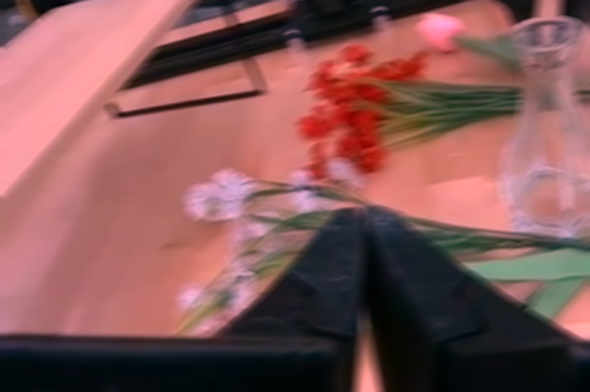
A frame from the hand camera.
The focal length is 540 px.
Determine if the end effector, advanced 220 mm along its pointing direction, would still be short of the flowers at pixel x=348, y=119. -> Yes.
